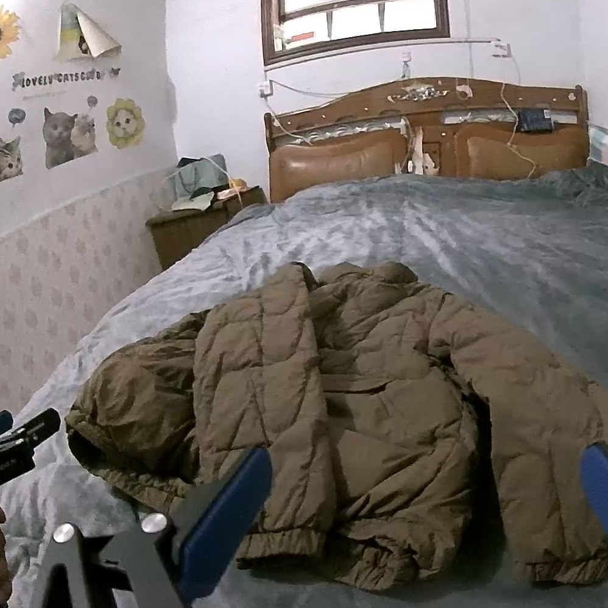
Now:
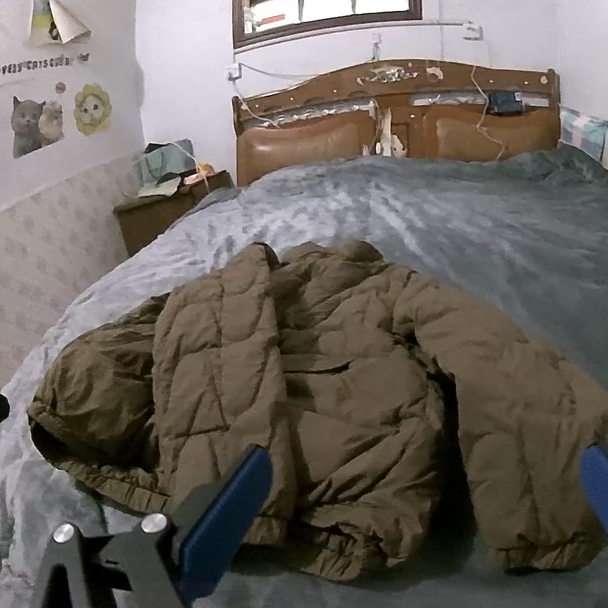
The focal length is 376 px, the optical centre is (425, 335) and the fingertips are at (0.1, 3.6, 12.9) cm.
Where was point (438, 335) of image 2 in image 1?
[473, 359]
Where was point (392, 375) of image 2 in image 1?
[428, 397]
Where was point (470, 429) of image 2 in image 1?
[502, 451]
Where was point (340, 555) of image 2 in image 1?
[375, 567]
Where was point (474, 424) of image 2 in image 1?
[506, 446]
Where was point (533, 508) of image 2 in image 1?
[560, 525]
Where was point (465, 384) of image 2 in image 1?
[498, 407]
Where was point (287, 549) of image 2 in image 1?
[325, 559]
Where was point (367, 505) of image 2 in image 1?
[403, 520]
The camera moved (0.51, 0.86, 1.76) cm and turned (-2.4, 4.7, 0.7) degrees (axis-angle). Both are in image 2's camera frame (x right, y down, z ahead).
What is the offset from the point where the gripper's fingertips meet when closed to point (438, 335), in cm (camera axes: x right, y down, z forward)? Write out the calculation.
In image 1: (473, 359)
Lens distortion: small
Without the rotation = (473, 359) rotated by (2.4, -4.7, -0.7) degrees = (442, 343)
Shift in y = 343 − 335 = 8 px, too small to triangulate
Depth by eye ≈ 36.2 cm
Right of the camera = (x − centre x) × depth ÷ focal length = (438 − 425) × 36.2 ÷ 376 = 1.3 cm
Down from the camera = (y − centre y) × depth ÷ focal length = (335 − 335) × 36.2 ÷ 376 = 0.0 cm
Offset = (right, down, depth) − fingertips = (1.3, 0.0, 36.2) − (0.1, 3.6, 12.9) = (1.2, -3.6, 23.3) cm
If I closed now, would that point be between the fingertips? no
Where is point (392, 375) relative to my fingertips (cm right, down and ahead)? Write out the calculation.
In image 1: (428, 397)
Lens distortion: small
Without the rotation = (428, 397) rotated by (2.4, -4.7, -0.7) degrees = (398, 381)
Shift in x = 398 − 392 = 6 px, too small to triangulate
Depth by eye ≈ 37.7 cm
Right of the camera = (x − centre x) × depth ÷ focal length = (392 − 425) × 37.7 ÷ 376 = -3.3 cm
Down from the camera = (y − centre y) × depth ÷ focal length = (375 − 335) × 37.7 ÷ 376 = 4.0 cm
Offset = (right, down, depth) − fingertips = (-3.3, 4.0, 37.7) − (0.1, 3.6, 12.9) = (-3.4, 0.4, 24.8) cm
If I closed now, would that point be between the fingertips? no
